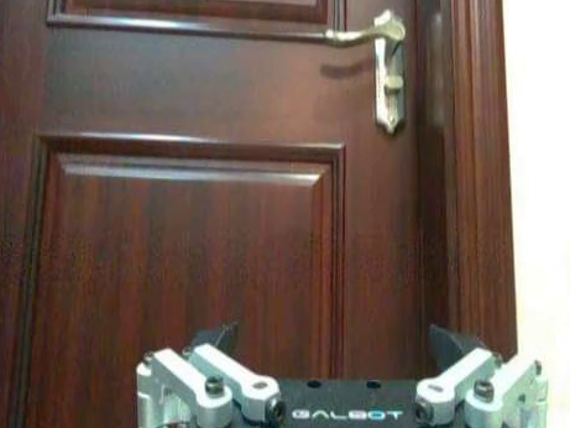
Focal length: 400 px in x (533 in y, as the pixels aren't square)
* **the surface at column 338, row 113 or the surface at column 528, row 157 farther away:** The surface at column 338, row 113.
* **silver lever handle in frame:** Yes.
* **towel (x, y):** Not in this picture.
